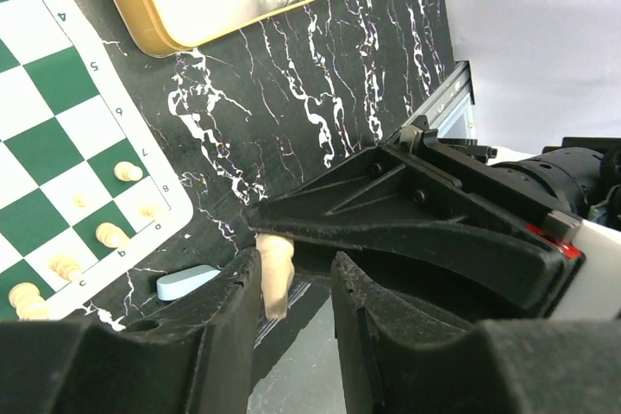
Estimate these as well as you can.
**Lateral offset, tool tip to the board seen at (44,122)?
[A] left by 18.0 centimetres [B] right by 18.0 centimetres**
[A]

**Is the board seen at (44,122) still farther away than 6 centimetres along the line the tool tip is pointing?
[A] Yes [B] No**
[A]

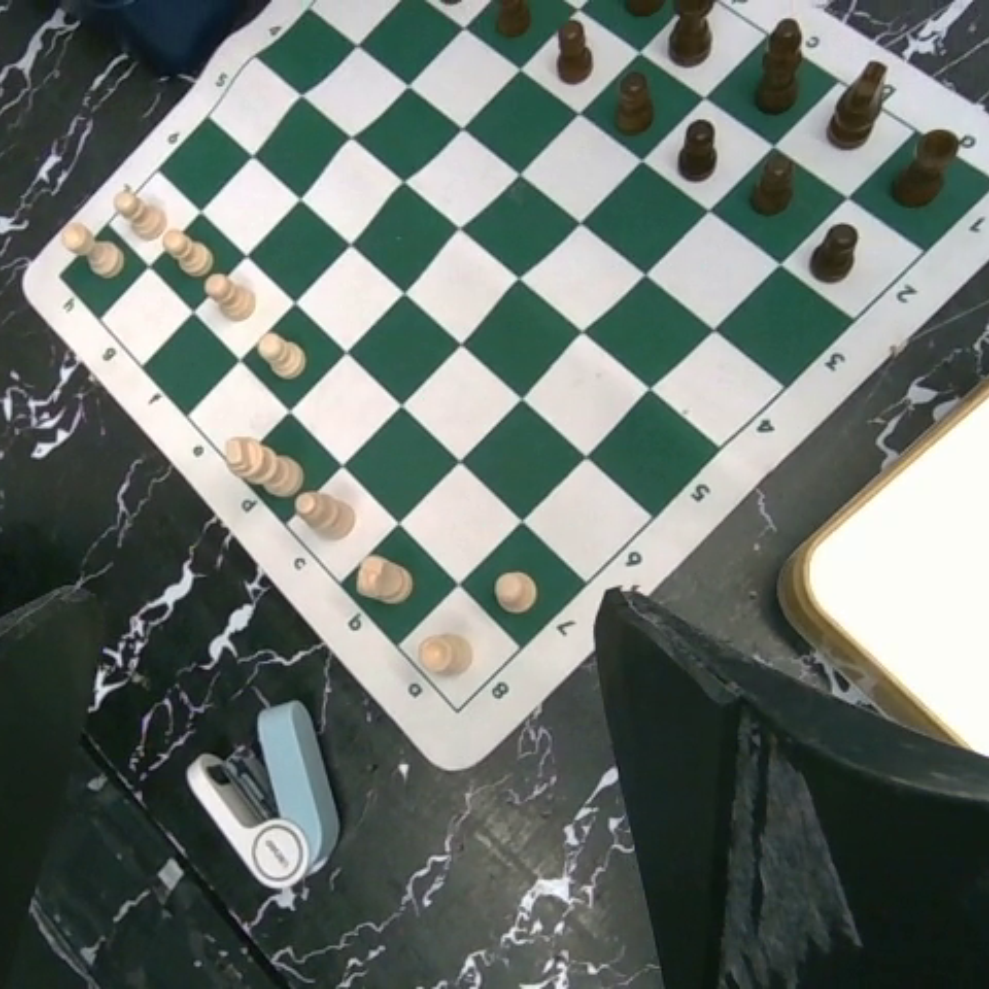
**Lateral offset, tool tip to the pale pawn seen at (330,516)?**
left by 1.4 centimetres

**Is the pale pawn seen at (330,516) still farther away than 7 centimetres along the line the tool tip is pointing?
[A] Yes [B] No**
[A]

